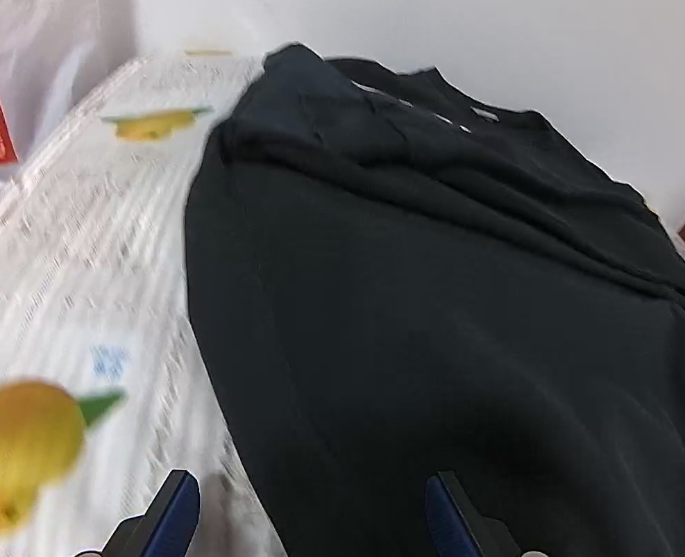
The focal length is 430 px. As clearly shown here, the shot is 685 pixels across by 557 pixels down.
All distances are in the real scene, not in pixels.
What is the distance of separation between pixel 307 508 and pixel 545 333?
0.165 m

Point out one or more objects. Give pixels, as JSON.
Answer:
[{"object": "white plastic bag", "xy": [32, 18]}]

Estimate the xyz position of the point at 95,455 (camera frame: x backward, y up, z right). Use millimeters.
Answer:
(-112, -53, -79)

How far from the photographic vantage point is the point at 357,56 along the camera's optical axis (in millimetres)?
495

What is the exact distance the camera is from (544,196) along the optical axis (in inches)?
13.88

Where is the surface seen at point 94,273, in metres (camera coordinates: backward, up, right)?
(-0.167, 0.007, -0.108)

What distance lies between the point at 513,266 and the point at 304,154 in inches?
5.65

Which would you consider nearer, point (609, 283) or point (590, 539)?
point (590, 539)

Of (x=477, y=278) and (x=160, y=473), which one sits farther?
(x=477, y=278)

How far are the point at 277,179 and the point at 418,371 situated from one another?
13.5 centimetres

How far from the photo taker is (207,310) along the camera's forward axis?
0.542ft

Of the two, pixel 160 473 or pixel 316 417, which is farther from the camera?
pixel 316 417

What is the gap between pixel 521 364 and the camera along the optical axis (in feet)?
0.622

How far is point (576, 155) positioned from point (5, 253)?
2.131ft

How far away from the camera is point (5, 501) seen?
0.088m

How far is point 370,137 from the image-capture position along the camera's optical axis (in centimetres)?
29.1

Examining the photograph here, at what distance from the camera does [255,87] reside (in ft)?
1.075

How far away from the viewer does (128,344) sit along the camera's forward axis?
0.146m
